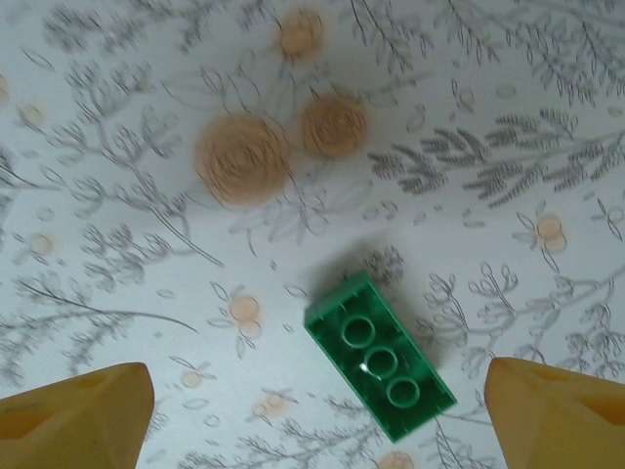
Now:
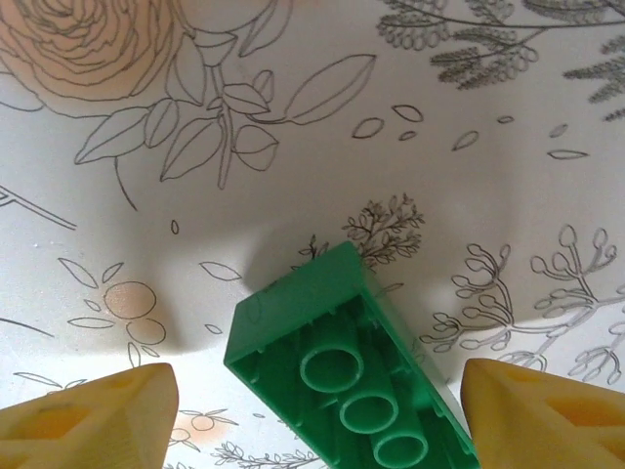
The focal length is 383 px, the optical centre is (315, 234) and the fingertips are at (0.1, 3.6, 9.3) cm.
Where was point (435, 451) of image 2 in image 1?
[426, 399]
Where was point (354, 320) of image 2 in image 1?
[369, 311]
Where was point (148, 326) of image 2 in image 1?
[252, 326]
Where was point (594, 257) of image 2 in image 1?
[505, 282]
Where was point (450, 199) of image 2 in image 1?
[416, 249]
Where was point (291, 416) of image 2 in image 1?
[336, 361]
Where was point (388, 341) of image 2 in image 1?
[388, 322]
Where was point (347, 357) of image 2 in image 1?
[365, 325]
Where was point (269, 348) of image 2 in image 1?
[325, 318]
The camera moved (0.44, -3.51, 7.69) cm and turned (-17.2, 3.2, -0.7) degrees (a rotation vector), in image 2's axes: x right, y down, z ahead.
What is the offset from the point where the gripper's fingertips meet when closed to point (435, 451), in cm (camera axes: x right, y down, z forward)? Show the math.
Match in image 1: (426, 399)
Lens distortion: small
Without the rotation = (426, 399) rotated by (17.2, -3.2, 0.7) degrees = (394, 275)
Parallax in y = 275 - 451 = -176 px
Pixels from centre = 275 - 234 = 41 px
Depth = (focal length × move down - pixels from centre × move ahead) / parallax = (383 × (-3.51) - 41 × 7.69) / (-176) = (-1344.33 - 315.29) / (-176) = -1659.62 / (-176) = 9.4 cm
Right of the camera = (x - centre x) × depth / focal length = (435 - 315) × 9.4 / 383 = 2.9 cm
Down from the camera = (y - centre y) × depth / focal length = (451 - 234) × 9.4 / 383 = 5.3 cm
Offset = (right, down, depth) - fingertips = (2.9, 5.3, 9.4) - (0.1, 3.6, 9.3) = (2.8, 1.7, 0.1) cm
Would closing now pinch that exact spot? maybe
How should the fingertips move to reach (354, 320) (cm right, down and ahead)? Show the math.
Match in image 1: (369, 311)
Lens distortion: small
Without the rotation = (369, 311) rotated by (17.2, -3.2, 0.7) degrees = (346, 195)
Parallax in y = 195 - 320 = -125 px
Pixels from centre = 195 - 234 = -39 px
Depth = (focal length × move down - pixels from centre × move ahead) / parallax = (383 × (-3.51) - (-39) × 7.69) / (-125) = (-1344.33 - (-299.91)) / (-125) = -1044.42 / (-125) = 8.4 cm
Right of the camera = (x - centre x) × depth / focal length = (354 - 315) × 8.4 / 383 = 0.9 cm
Down from the camera = (y - centre y) × depth / focal length = (320 - 234) × 8.4 / 383 = 1.9 cm
Offset = (right, down, depth) - fingertips = (0.9, 1.9, 8.4) - (0.1, 3.6, 9.3) = (0.8, -1.7, -0.9) cm
Would closing now pinch that exact spot? no
